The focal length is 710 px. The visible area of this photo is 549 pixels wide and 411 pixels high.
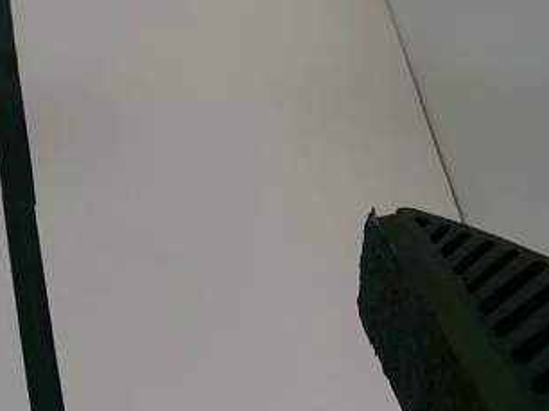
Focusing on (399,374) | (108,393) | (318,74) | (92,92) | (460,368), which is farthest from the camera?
(318,74)

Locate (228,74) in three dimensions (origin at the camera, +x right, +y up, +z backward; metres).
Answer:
(-0.033, 0.093, -0.502)

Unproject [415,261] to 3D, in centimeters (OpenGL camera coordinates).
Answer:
(1.9, -0.8, -10.1)

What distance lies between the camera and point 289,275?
464mm

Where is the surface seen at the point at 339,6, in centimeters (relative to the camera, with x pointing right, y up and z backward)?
(5.1, 15.8, -56.7)

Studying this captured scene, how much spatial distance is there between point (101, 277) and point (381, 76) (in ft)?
0.896

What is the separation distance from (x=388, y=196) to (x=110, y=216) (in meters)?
0.202

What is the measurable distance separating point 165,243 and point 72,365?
0.095 m

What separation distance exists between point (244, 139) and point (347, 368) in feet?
0.540

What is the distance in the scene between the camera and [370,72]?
554 mm

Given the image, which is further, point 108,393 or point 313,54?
point 313,54

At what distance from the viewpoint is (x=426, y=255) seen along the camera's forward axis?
10.3 cm

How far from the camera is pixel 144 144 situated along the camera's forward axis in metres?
0.455

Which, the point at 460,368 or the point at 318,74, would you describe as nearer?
the point at 460,368

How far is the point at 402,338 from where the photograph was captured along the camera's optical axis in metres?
0.101

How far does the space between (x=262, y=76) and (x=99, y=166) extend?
14.4 cm

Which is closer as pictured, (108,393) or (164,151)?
(108,393)

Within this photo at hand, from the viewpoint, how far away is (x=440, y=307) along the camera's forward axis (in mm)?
92

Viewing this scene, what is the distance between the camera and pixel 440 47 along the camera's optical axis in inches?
21.43

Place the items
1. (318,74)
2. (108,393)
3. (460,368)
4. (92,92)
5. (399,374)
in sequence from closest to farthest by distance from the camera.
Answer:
(460,368), (399,374), (108,393), (92,92), (318,74)

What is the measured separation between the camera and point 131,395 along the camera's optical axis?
0.396 metres

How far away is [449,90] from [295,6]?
5.19 inches

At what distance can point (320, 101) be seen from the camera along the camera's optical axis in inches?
20.67
